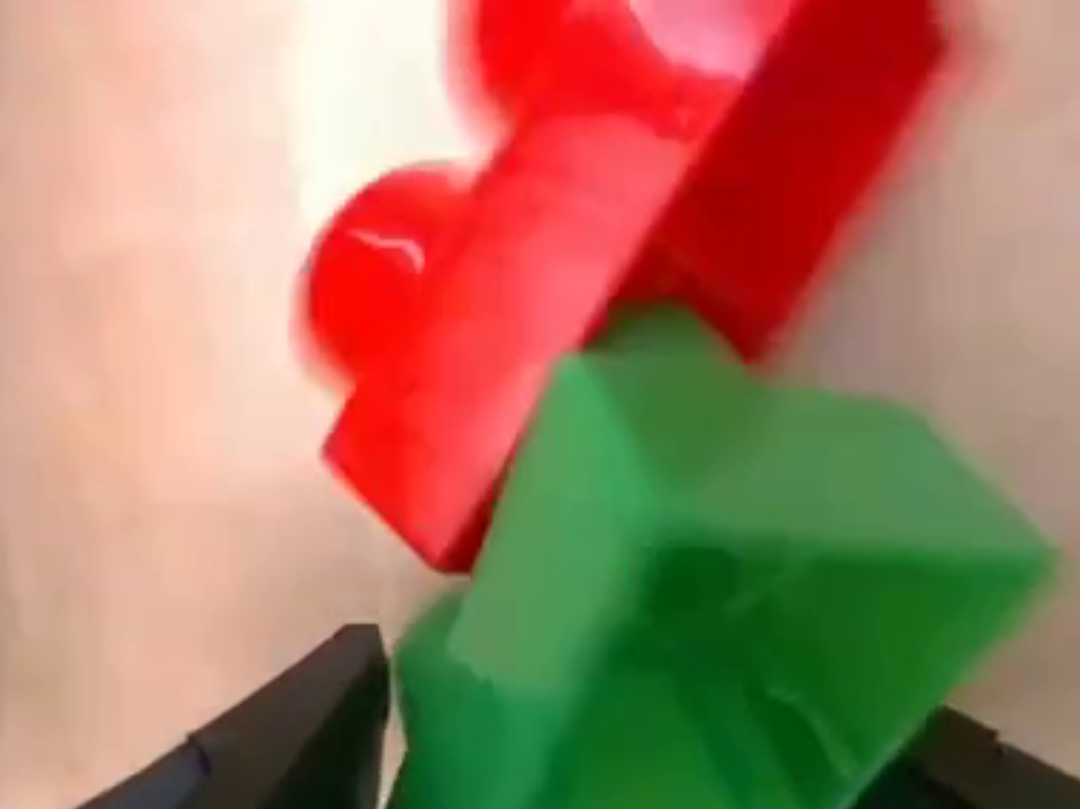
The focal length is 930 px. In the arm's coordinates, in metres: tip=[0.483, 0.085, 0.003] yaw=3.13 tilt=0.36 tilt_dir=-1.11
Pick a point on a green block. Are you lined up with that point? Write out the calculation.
Green block: at (699, 685)
Where the gripper would land: (563, 683)
Offset right in the picture ≈ 0.013 m
Offset up in the picture ≈ 0.008 m
Picture right, in the arm's axes = (cos(yaw), sin(yaw)) = (cos(3.13), sin(3.13)) = (-1.000, 0.012)
Picture up, in the arm's axes = (-sin(yaw), cos(yaw)) = (-0.012, -1.000)
Move = offset right · picture right + offset up · picture up = 0.013 · (-1.000, 0.012) + 0.008 · (-0.012, -1.000) = (-0.013, -0.008) m
New position = tip + move = (0.483, 0.085) + (-0.013, -0.008) = (0.470, 0.077) m
Distance to move = √((-0.013)² + (-0.008)²) = 0.015 m
Lined up (within 0.02 m)? 0.015 < 0.02, so yes
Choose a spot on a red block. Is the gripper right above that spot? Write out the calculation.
Red block: at (614, 229)
Where the gripper would land: (563, 683)
Offset right in the picture ≈ 0.006 m
Offset up in the picture ≈ 0.044 m
Picture right, in the arm's axes = (cos(yaw), sin(yaw)) = (cos(3.13), sin(3.13)) = (-1.000, 0.012)
Picture up, in the arm's axes = (-sin(yaw), cos(yaw)) = (-0.012, -1.000)
Move = offset right · picture right + offset up · picture up = 0.006 · (-1.000, 0.012) + 0.044 · (-0.012, -1.000) = (-0.007, -0.044) m
New position = tip + move = (0.483, 0.085) + (-0.007, -0.044) = (0.476, 0.041) m
Distance to move = √((-0.007)² + (-0.044)²) = 0.045 m
Lined up (within 0.02 m)? 0.045 ≥ 0.02, so no
